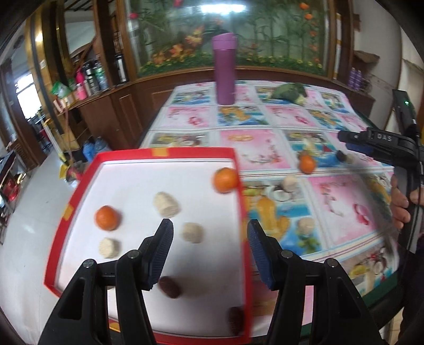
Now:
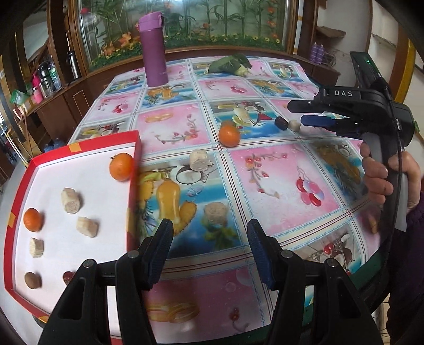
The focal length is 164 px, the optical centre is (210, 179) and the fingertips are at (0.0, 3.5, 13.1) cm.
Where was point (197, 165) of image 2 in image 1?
[290, 187]
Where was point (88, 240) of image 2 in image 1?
[190, 245]
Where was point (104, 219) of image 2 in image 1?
[207, 226]
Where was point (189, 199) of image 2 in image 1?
[284, 214]
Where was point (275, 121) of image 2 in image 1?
[335, 153]
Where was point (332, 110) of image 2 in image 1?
[374, 147]
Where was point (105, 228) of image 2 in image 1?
[210, 235]
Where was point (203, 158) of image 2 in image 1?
[294, 182]
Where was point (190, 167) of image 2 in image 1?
[283, 188]
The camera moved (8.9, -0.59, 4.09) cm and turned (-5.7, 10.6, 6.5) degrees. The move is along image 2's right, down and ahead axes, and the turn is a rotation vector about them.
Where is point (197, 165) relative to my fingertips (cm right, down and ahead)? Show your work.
In image 1: (290, 187)
Lens distortion: too large to triangulate
Estimated depth ≈ 19.5 cm
Right of the camera = (x - centre x) · depth / focal length = (197 - 210) · 19.5 / 164 = -1.5 cm
Down from the camera = (y - centre y) · depth / focal length = (165 - 179) · 19.5 / 164 = -1.7 cm
From the fingertips = (right, down, depth) - fingertips = (-1.5, -1.7, 19.5) - (0.0, 3.5, 13.1) = (-1.5, -5.2, 6.4) cm
Is that point where the fingertips would close? no
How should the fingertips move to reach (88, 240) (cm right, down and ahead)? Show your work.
In image 1: (190, 245)
Lens distortion: too large to triangulate
Estimated depth ≈ 13.9 cm
Right of the camera ≈ -13.9 cm
Down from the camera ≈ 6.9 cm
From the fingertips = (right, down, depth) - fingertips = (-13.9, 6.9, 13.9) - (0.0, 3.5, 13.1) = (-13.9, 3.4, 0.8) cm
Is that point where the fingertips would close? no
